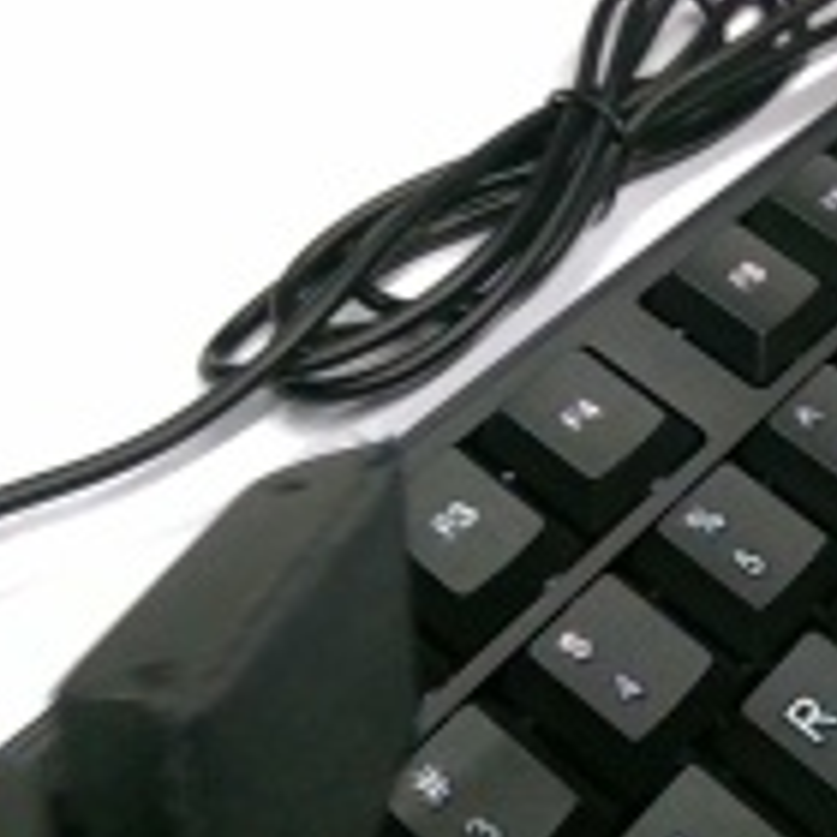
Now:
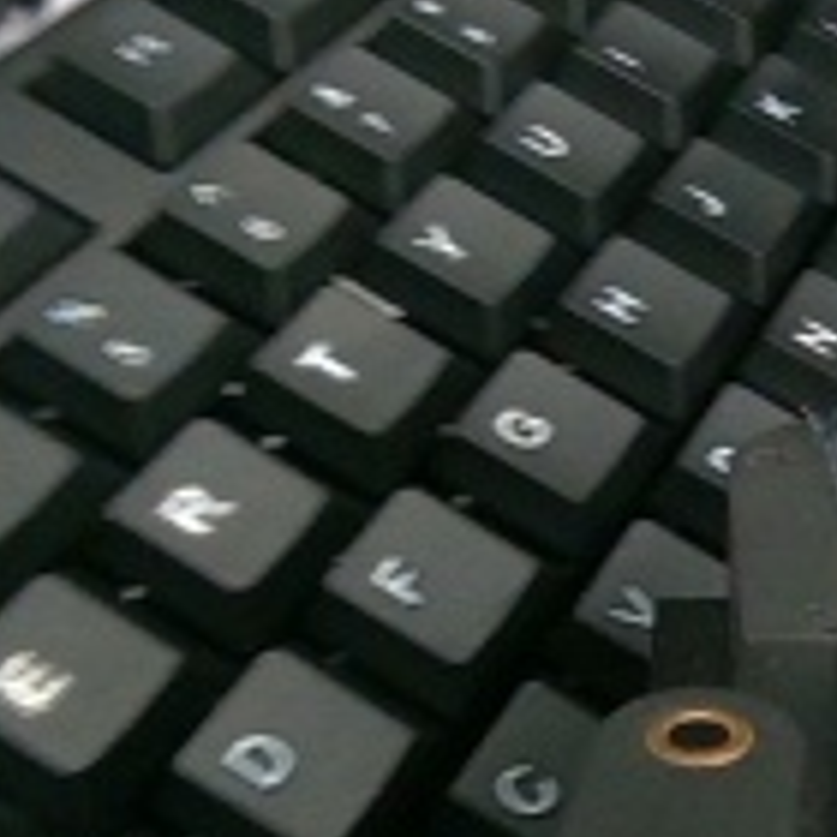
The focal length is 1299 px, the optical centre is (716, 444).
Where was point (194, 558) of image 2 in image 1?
[814, 765]
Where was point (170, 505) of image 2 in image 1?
[792, 711]
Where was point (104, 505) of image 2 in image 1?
[739, 705]
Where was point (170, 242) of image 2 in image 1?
[776, 458]
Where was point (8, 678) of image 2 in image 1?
out of view
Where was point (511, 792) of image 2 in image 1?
out of view
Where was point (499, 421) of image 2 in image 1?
out of view
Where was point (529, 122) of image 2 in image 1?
out of view
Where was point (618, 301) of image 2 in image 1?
out of view
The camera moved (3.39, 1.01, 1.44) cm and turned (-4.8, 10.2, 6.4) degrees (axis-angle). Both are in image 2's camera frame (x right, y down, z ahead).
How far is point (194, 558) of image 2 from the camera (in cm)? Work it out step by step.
In image 1: (814, 765)
Lens distortion: small
Corrected for the turn = (814, 765) rotated by (4.8, -10.2, -6.4) degrees = (611, 652)
Parallax in x = 611 − 194 = 417 px
Pixels from centre = 611 − 716 = -105 px
Depth = (focal length × move right − pixels from centre × move ahead) / parallax = (1299 × 3.39 − (-105) × 1.44) / 417 = (4403.61 − (-151.2)) / 417 = 4554.81 / 417 = 10.9 cm
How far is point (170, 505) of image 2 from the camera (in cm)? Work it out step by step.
In image 1: (792, 711)
Lens distortion: small
Corrected for the turn = (792, 711) rotated by (4.8, -10.2, -6.4) degrees = (584, 603)
Parallax in x = 584 − 170 = 414 px
Pixels from centre = 584 − 716 = -132 px
Depth = (focal length × move right − pixels from centre × move ahead) / parallax = (1299 × 3.39 − (-132) × 1.44) / 414 = (4403.61 − (-190.08)) / 414 = 4593.69 / 414 = 11.1 cm
